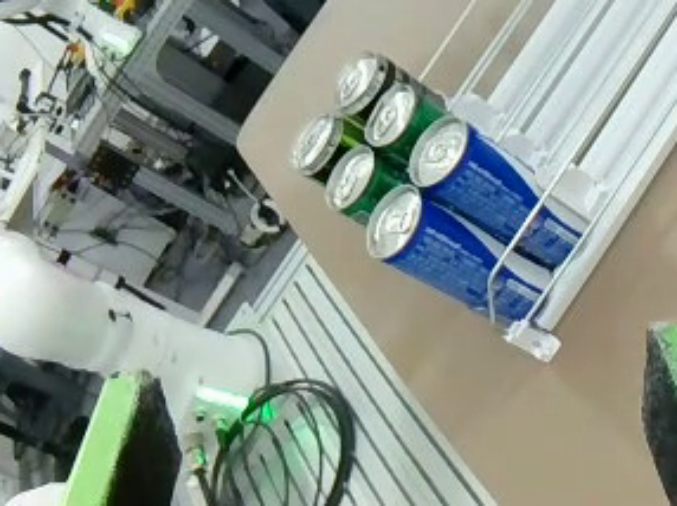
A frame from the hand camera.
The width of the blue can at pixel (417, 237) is 47 millimeters.
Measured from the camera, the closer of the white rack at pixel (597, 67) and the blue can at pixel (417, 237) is the blue can.
